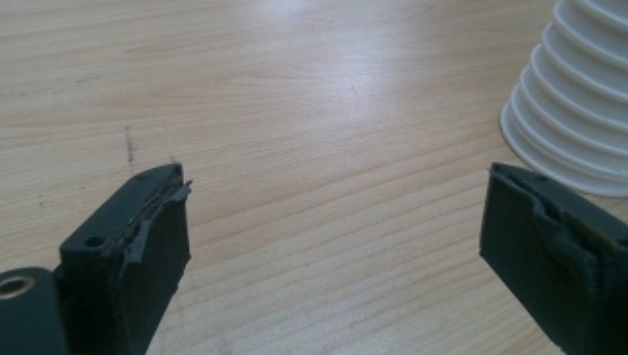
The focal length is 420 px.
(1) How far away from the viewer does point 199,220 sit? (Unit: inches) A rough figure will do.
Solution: 8 inches
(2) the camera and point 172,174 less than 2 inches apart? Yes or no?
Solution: no
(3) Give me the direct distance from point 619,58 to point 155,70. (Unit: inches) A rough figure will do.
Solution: 10 inches
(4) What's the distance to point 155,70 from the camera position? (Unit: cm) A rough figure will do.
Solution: 27 centimeters
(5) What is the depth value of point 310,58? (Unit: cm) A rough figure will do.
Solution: 29 centimeters
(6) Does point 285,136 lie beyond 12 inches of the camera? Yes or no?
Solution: no
